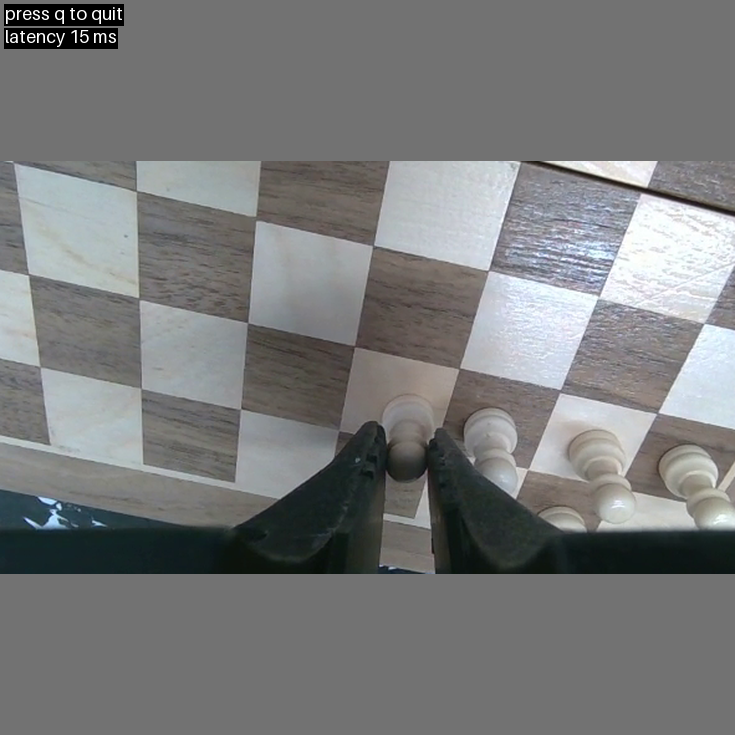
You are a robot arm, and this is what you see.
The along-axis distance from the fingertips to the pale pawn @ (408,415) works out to 0.7 cm.
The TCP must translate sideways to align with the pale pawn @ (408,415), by 0.1 cm right.
